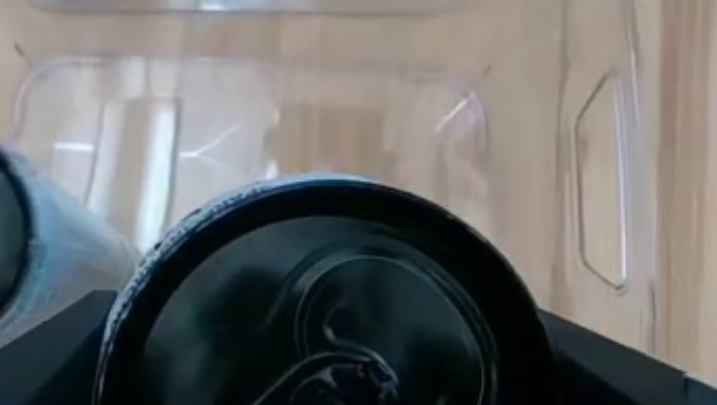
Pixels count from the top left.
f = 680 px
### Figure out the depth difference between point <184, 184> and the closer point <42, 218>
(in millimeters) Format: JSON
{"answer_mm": 164}

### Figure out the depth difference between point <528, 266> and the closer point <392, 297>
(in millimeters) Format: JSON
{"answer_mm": 255}

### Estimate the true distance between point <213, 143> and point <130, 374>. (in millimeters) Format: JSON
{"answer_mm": 255}

